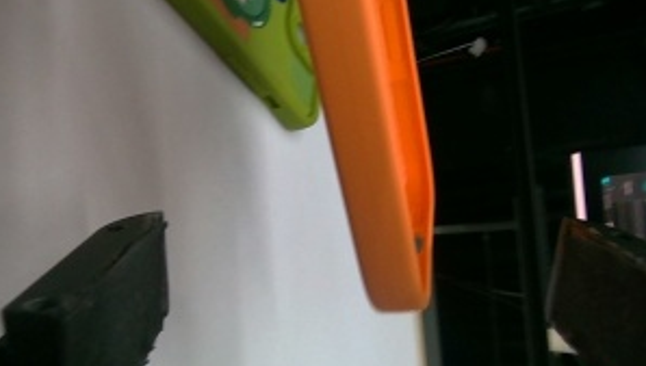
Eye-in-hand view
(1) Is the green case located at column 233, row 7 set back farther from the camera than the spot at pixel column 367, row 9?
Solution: yes
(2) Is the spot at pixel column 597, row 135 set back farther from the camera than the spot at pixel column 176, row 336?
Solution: yes
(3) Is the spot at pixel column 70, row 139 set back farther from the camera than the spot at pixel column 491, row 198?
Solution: no
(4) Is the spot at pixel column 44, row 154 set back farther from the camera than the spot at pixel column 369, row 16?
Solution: yes
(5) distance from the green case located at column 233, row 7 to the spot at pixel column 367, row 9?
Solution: 0.133m
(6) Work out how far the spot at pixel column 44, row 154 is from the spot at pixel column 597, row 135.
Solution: 1.692m
